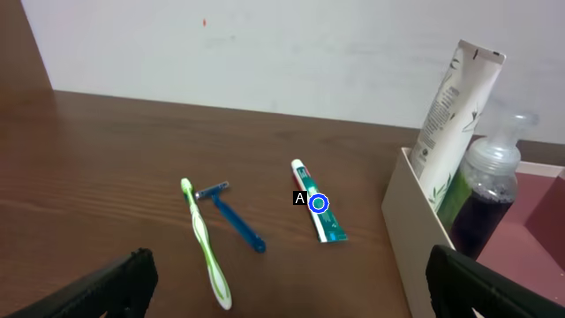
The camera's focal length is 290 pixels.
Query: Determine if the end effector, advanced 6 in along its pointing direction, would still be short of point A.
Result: yes
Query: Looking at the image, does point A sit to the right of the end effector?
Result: yes
